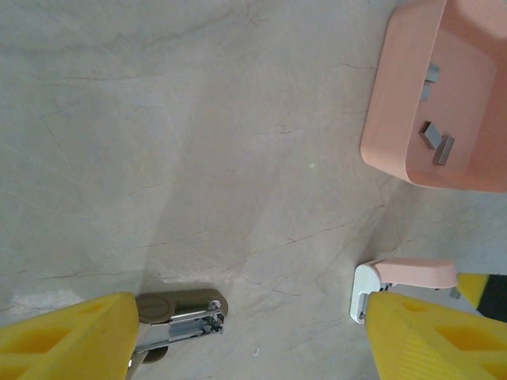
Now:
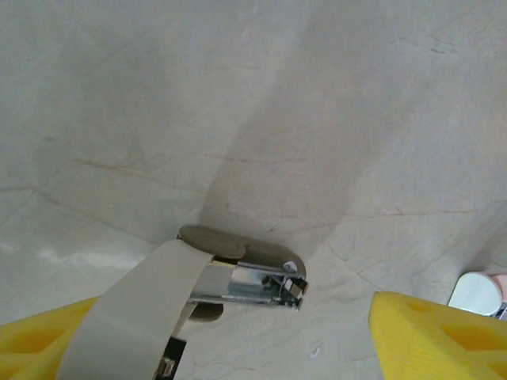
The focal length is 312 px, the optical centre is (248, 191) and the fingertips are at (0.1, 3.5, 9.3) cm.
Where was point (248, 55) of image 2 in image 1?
[148, 179]
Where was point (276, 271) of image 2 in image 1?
[201, 314]
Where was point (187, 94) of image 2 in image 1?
[112, 216]
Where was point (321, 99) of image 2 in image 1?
[208, 189]
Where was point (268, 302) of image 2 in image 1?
[201, 334]
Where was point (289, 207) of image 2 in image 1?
[205, 262]
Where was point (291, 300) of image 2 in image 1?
[218, 326]
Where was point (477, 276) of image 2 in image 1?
[364, 267]
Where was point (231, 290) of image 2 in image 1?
[172, 333]
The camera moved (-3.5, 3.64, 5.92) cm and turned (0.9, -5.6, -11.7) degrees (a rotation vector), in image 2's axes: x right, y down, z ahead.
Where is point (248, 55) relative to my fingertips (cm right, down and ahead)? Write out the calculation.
Match in image 1: (148, 179)
Lens distortion: small
Corrected for the turn = (148, 179) rotated by (-0.9, 5.6, 11.7) degrees = (184, 168)
Parallax in y = 168 - 55 = 113 px
Pixels from centre = 168 - 191 = -23 px
Depth = (focal length * move down - pixels from centre * move ahead) / parallax = (312 * 3.64 - (-23) * 5.92) / 113 = (1135.68 - (-136.16)) / 113 = 1271.84 / 113 = 11.3 cm
Right of the camera = (x - centre x) * depth / focal length = (248 - 248) * 11.3 / 312 = 0.0 cm
Down from the camera = (y - centre y) * depth / focal length = (55 - 191) * 11.3 / 312 = -4.9 cm
From the fingertips = (right, down, depth) - fingertips = (0.0, -4.9, 11.3) - (0.1, 3.5, 9.3) = (-0.1, -8.4, 2.0) cm
Would closing now pinch that exact spot? no
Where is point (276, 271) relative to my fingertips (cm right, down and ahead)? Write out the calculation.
Match in image 1: (201, 314)
Lens distortion: small
Corrected for the turn = (201, 314) rotated by (-0.9, 5.6, 11.7) degrees = (207, 309)
Parallax in x = 207 - 276 = -69 px
Pixels from centre = 207 - 248 = -41 px
Depth = (focal length * move right - pixels from centre * move ahead) / parallax = (312 * (-3.5) - (-41) * 5.92) / (-69) = (-1092 - (-242.72)) / (-69) = -849.28 / (-69) = 12.3 cm
Right of the camera = (x - centre x) * depth / focal length = (276 - 248) * 12.3 / 312 = 1.1 cm
Down from the camera = (y - centre y) * depth / focal length = (271 - 191) * 12.3 / 312 = 3.2 cm
From the fingertips = (right, down, depth) - fingertips = (1.1, 3.2, 12.3) - (0.1, 3.5, 9.3) = (1.0, -0.3, 3.0) cm
Would closing now pinch that exact spot? no
